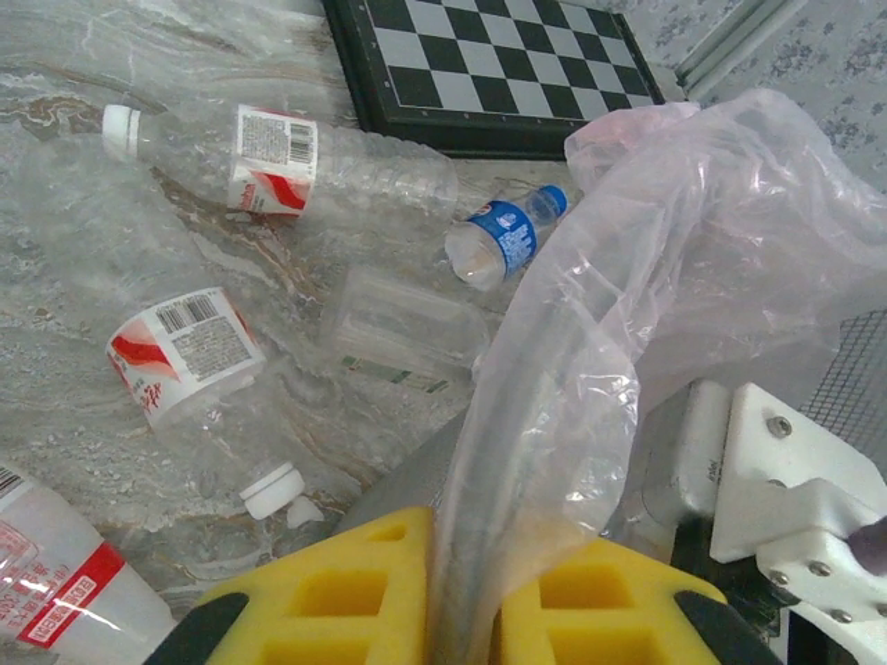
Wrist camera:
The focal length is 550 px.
To crop the blue-capped bottle at pixel x=496, y=241 out of this picture while leaving the white-capped bottle at pixel x=183, y=349 in, which edge, left or right, should the crop come from?
Answer: right
From the camera's view, the space between the white-capped bottle at pixel x=183, y=349 and the blue cap at pixel x=552, y=190 lies on which side of the blue cap at pixel x=552, y=190, left or right?
Answer: left
